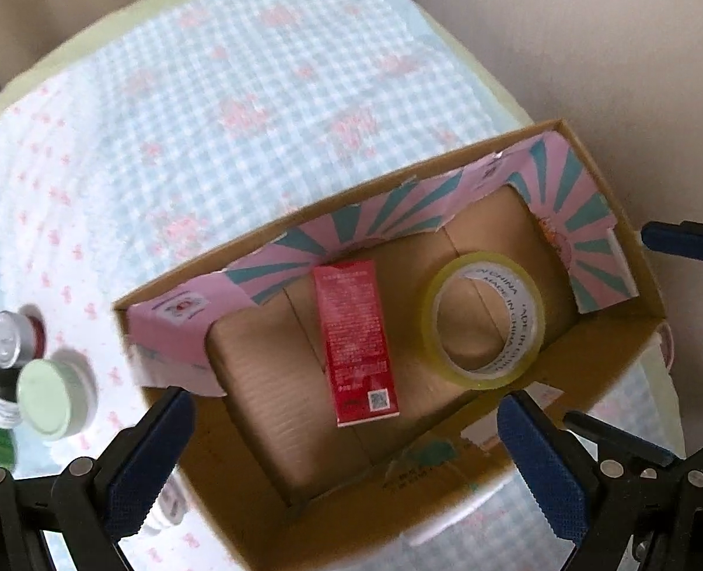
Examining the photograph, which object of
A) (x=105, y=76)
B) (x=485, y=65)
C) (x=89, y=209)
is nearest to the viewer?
(x=89, y=209)

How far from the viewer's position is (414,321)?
0.867 feet

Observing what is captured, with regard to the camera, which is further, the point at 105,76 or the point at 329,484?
the point at 105,76

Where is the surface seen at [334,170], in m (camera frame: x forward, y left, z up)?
(0.285, 0.014, 0.094)

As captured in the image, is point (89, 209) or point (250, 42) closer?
point (89, 209)

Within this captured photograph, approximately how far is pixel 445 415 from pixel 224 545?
7.07 inches

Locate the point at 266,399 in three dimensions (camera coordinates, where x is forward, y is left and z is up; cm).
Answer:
(24.5, 6.1, -8.2)

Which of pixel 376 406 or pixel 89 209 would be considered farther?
pixel 89 209

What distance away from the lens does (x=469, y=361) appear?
0.26 m

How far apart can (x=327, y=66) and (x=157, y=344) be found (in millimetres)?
296

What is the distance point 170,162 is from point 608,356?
1.244 feet

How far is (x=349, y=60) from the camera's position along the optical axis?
0.31m

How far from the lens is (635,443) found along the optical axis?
9.2cm

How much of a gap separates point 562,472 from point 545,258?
0.25 m

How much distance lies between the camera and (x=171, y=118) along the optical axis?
290 mm

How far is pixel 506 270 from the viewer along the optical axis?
237 mm

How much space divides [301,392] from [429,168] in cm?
17.3

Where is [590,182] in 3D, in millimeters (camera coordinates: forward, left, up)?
(202, -166, 72)

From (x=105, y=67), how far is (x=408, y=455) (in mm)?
508

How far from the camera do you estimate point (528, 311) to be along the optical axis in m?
0.24

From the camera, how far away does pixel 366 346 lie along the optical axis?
0.727 ft

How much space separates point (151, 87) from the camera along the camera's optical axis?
296 mm

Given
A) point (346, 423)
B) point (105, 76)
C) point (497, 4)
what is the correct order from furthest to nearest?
point (497, 4), point (105, 76), point (346, 423)
